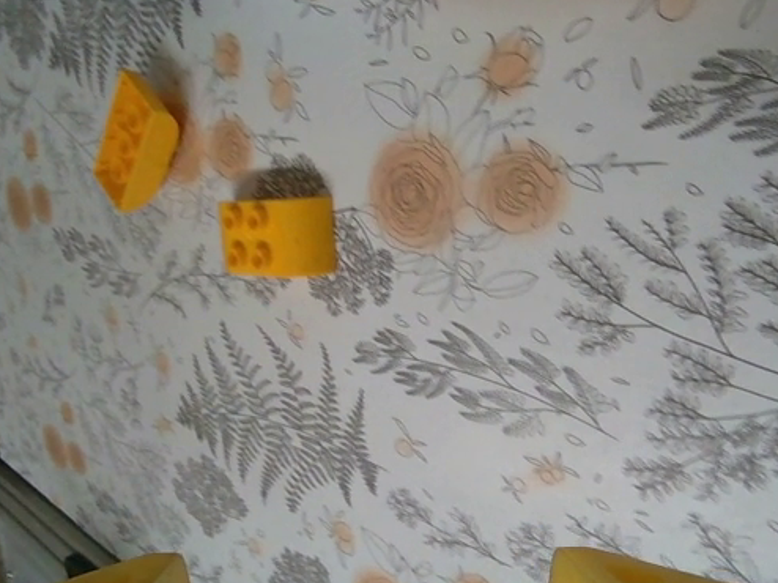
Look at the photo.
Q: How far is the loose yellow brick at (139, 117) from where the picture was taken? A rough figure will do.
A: 29 centimeters
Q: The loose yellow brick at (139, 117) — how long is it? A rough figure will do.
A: 6 centimeters
